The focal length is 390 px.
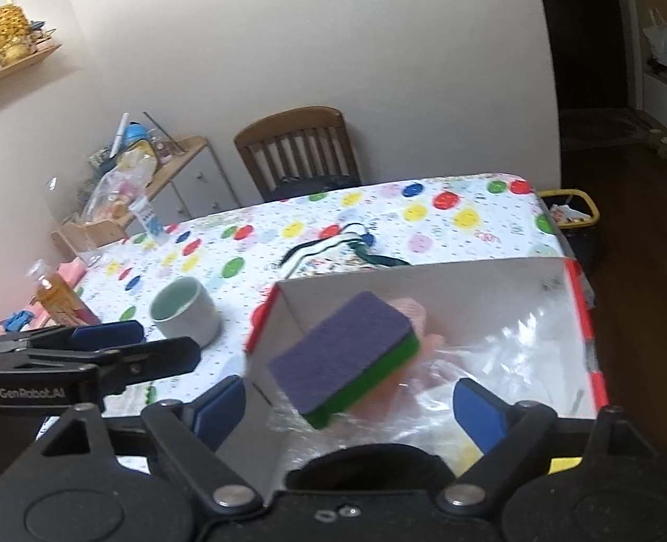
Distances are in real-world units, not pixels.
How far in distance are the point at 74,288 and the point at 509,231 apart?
100.6 centimetres

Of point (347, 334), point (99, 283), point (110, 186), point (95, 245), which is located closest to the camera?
point (347, 334)

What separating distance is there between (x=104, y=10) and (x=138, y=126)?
1.806ft

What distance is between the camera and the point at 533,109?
1.139 meters

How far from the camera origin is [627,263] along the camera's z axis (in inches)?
49.25

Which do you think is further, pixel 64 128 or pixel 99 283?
pixel 64 128

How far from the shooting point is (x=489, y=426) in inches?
3.87

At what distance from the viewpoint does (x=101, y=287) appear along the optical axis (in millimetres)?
809

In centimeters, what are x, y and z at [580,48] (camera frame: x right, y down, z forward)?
(171.8, -161.8, 203.3)

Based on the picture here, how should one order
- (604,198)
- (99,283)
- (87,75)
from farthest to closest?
(604,198) → (87,75) → (99,283)

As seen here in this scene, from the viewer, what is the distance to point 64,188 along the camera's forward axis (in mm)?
1047

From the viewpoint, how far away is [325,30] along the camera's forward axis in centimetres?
111.5

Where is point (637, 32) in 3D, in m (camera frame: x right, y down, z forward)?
(2.075, -1.717, 1.705)

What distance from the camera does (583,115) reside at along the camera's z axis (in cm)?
224.9

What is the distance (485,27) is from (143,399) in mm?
1315

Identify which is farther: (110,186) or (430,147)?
(430,147)

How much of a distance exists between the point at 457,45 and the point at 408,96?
248 millimetres

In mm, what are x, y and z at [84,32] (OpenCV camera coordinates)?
(-1046, -1008, 1160)

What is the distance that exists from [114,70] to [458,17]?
131.6 cm

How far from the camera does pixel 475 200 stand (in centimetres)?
57.7

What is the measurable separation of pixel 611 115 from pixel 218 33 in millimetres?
2619

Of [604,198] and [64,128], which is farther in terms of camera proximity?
[604,198]

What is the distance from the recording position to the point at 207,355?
1.649 ft
